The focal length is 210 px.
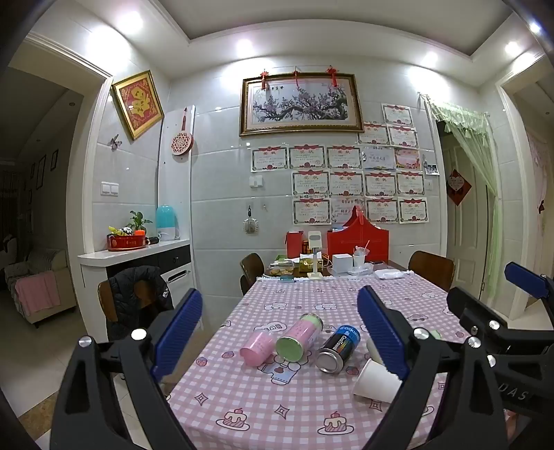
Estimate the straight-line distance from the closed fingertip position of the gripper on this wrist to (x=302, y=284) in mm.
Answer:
853

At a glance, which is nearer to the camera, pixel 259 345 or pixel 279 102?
pixel 259 345

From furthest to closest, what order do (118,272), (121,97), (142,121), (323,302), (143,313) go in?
(142,121)
(121,97)
(143,313)
(118,272)
(323,302)

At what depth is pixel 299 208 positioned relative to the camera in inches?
60.38

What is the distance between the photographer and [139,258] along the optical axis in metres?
1.043

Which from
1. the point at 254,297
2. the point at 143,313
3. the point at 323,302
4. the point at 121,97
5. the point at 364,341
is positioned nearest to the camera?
the point at 364,341

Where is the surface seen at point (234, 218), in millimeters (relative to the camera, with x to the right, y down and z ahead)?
(-329, -95, 1598)

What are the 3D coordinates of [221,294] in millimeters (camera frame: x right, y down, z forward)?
(-463, 514, 1655)

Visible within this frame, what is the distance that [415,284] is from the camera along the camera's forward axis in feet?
2.612

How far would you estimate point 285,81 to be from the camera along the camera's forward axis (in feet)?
4.760

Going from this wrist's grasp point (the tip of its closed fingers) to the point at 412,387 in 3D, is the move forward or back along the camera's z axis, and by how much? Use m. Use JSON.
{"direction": "back", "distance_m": 0.086}

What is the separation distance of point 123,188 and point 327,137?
61.12 inches

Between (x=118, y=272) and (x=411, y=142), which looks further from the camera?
(x=411, y=142)

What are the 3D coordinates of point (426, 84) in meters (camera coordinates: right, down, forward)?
(1.410, -1.404, 1.291)

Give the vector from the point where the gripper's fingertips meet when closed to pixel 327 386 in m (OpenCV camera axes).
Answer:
(0.092, 0.255, 0.184)

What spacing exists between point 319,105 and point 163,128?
1369 millimetres

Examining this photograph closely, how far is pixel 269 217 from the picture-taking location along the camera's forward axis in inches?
61.63

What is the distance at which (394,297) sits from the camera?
69.5cm

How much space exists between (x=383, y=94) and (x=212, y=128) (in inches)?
58.06

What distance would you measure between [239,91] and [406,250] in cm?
188.6

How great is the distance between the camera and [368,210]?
147.0cm

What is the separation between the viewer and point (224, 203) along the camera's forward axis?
1.599 meters

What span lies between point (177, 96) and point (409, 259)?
251.4cm

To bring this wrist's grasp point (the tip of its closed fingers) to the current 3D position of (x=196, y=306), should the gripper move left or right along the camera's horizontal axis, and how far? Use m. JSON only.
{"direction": "left", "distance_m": 0.045}

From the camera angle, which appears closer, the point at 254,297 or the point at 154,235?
the point at 254,297

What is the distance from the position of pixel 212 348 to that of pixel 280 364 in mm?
173

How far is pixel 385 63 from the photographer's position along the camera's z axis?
1.328m
